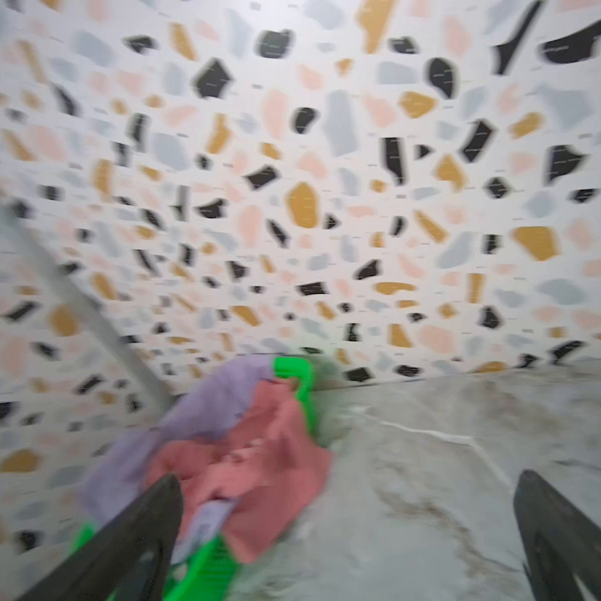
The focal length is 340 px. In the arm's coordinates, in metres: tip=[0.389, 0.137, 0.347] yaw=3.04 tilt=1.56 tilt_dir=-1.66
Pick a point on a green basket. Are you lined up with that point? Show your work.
Green basket: at (211, 564)
Where the gripper would land if lowered straight down: below the picture
Error right in the picture: about -0.284 m
Error up in the picture: about 0.157 m
Picture right, in the arm's axes = (cos(yaw), sin(yaw)) = (cos(3.04), sin(3.04)) = (-0.995, 0.101)
Picture up, in the arm's axes = (-sin(yaw), cos(yaw)) = (-0.101, -0.995)
Move = error right * picture right + error up * picture up = -0.284 * (-0.995, 0.101) + 0.157 * (-0.101, -0.995) = (0.267, -0.185) m
Goal = tip + move = (0.389, 0.137) + (0.267, -0.185) = (0.656, -0.048) m
Length of the move = sqrt(0.267^2 + (-0.185)^2) = 0.325 m
Lined up (within 0.02 m)? 0.325 >= 0.02, so no
